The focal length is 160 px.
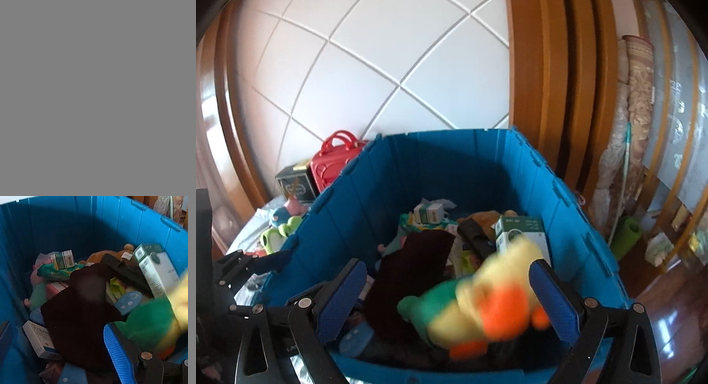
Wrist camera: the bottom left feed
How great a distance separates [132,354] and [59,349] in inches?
7.61

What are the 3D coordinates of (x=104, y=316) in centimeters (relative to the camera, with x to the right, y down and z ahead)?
(1.9, 4.5, 27.5)

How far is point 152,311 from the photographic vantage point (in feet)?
0.779

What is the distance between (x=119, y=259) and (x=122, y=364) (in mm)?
331

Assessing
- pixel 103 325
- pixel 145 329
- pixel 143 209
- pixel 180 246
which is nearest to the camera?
pixel 145 329

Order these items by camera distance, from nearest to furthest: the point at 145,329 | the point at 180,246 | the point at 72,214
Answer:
the point at 145,329 → the point at 180,246 → the point at 72,214

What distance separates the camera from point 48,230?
51.2cm

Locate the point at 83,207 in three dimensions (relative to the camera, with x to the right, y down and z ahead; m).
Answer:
(-0.026, -0.298, 0.522)

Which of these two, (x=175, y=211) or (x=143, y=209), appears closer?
(x=143, y=209)

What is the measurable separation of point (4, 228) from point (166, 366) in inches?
18.01

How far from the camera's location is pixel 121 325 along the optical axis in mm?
237

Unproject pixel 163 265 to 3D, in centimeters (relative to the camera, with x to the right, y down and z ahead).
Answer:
(14.8, -4.8, 31.1)

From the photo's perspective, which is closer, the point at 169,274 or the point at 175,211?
the point at 169,274

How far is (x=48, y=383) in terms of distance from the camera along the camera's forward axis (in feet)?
0.765

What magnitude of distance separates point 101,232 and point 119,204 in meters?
0.151

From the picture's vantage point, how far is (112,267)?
0.356 meters

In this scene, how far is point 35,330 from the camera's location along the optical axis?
24.7 centimetres

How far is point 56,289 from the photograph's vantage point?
357 mm

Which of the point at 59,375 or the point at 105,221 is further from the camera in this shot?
the point at 105,221

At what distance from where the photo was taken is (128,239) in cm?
45.9

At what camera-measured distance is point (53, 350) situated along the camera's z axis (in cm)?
24.1

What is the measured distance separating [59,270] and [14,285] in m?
0.111

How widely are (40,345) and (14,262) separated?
23.9 cm
